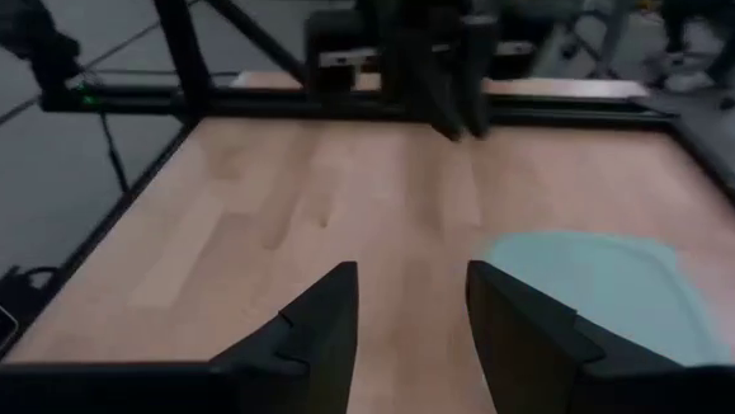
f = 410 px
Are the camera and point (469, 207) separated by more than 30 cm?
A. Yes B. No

A

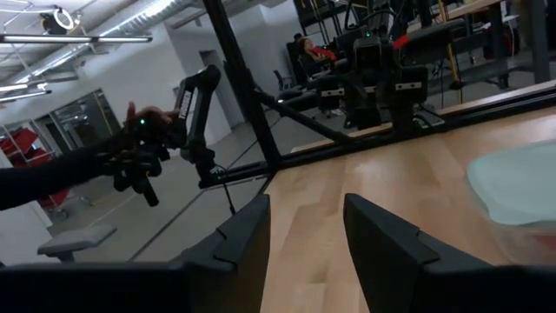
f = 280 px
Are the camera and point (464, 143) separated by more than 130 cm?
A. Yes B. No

B

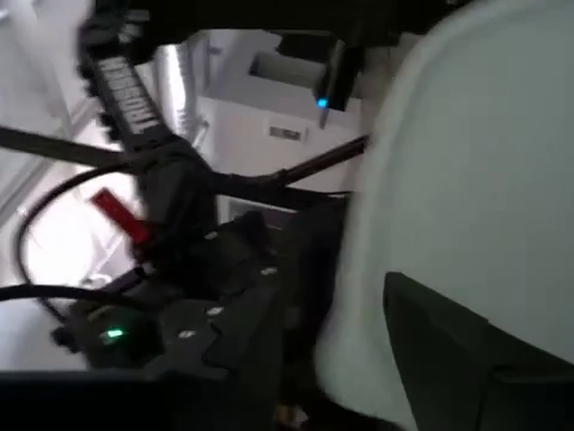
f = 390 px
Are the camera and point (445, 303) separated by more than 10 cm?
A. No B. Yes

A

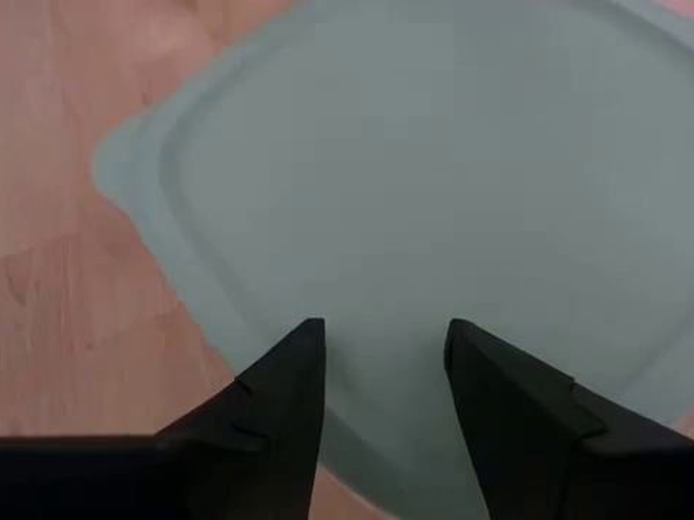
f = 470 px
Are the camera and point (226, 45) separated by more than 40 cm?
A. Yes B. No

B

